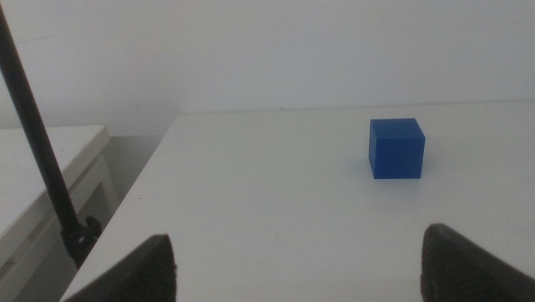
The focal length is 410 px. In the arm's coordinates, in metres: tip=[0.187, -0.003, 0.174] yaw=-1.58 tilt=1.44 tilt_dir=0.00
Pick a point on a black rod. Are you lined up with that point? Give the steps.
Black rod: at (41, 140)
Going straight down, the gripper lands: below the image
Error right in the image ≈ -0.260 m
Error up in the image ≈ 0.285 m
Image right, in the arm's axes = (cos(yaw), sin(yaw)) = (cos(-1.58), sin(-1.58)) = (-0.009, -1.000)
Image up, in the arm's axes = (-sin(yaw), cos(yaw)) = (1.000, -0.009)
Move = error right * image right + error up * image up = -0.260 * (-0.009, -1.000) + 0.285 * (1.000, -0.009) = (0.287, 0.257) m
Target = tip + move = (0.187, -0.003) + (0.287, 0.257) = (0.474, 0.254) m
Distance to move = sqrt(0.287^2 + 0.257^2) = 0.385 m
Lined up (within 0.02 m)? 0.385 >= 0.02, so no
